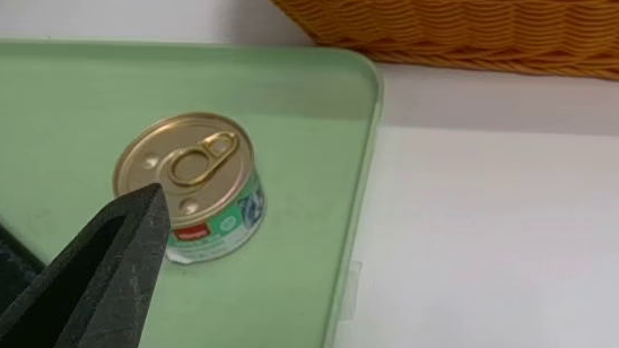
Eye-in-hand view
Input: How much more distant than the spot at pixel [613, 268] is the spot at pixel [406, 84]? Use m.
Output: approximately 0.094 meters
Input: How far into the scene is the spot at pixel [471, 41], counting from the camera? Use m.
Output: approximately 0.379 meters
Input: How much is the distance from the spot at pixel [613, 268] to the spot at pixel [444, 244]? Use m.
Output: approximately 0.077 meters
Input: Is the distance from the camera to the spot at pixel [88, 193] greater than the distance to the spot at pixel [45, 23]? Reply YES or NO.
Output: NO
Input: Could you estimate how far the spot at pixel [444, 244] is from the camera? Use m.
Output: approximately 0.338 meters
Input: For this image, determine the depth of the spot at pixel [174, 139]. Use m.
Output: approximately 0.361 meters
